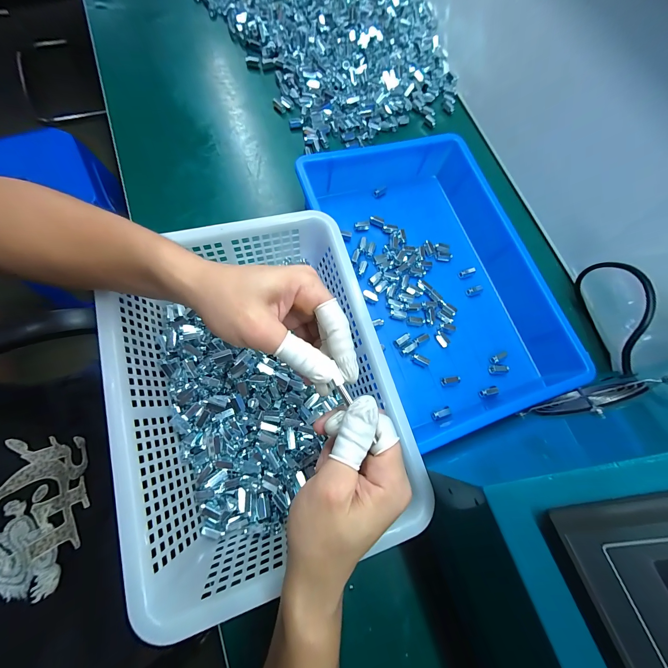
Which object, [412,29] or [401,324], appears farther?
[412,29]

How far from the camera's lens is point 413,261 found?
1.282ft

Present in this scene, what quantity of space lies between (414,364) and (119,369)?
30.4 centimetres

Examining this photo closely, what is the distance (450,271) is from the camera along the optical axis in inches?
15.70

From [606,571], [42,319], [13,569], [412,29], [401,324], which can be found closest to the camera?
[606,571]

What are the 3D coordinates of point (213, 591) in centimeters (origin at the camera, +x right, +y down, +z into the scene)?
(-9.0, 19.3, 21.2)

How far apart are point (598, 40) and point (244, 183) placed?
502 mm

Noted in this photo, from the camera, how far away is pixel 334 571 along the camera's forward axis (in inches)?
6.29

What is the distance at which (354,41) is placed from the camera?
0.486 meters

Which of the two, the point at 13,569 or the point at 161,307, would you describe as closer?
the point at 13,569

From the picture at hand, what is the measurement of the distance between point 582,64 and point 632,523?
0.568 metres

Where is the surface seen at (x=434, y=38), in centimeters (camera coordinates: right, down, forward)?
(17.9, -52.4, 50.3)

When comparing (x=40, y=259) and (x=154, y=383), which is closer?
(x=40, y=259)

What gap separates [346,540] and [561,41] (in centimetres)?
64.8

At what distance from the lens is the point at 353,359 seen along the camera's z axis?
19.7cm

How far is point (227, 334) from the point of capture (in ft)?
0.600

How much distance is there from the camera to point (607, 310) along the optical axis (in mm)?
368

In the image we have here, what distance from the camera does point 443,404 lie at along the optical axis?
34.2 cm

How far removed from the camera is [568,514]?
0.147 metres

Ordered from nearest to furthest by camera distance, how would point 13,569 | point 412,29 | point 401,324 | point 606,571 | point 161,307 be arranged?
point 606,571 → point 13,569 → point 161,307 → point 401,324 → point 412,29

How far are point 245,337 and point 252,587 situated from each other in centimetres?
18.6

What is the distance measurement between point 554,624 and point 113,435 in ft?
1.006

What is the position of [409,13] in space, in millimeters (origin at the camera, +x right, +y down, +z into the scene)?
(134, -567, 501)
